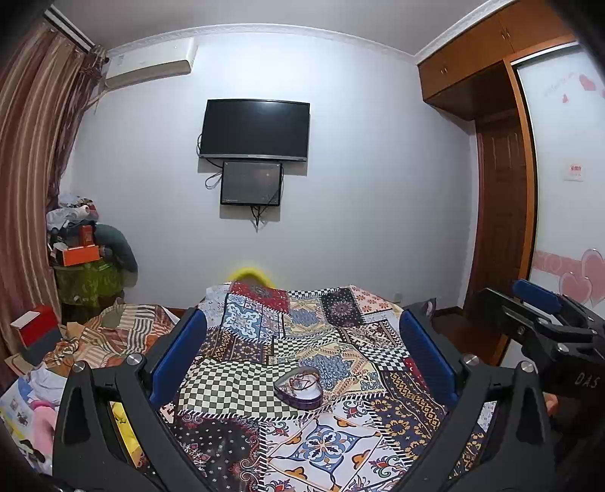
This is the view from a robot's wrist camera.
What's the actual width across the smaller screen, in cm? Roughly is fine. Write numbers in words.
Forty-one centimetres
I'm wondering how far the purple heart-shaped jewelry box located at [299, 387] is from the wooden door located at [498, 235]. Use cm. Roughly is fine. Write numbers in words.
Two hundred thirteen centimetres
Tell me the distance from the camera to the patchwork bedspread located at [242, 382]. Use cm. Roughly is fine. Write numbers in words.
Forty-three centimetres
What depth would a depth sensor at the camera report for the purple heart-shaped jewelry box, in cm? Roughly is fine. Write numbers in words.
Forty-one centimetres
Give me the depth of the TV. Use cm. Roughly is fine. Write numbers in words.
One hundred forty centimetres
